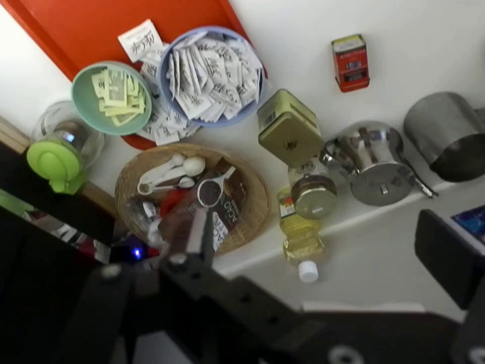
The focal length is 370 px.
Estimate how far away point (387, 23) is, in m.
0.549
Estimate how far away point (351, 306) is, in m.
0.553
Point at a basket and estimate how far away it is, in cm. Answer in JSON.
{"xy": [254, 213], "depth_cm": 74.1}
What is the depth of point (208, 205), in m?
0.659
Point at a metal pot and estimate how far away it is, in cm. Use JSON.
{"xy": [367, 148], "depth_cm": 57.9}
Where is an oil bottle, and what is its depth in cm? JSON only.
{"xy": [304, 248], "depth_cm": 63.0}
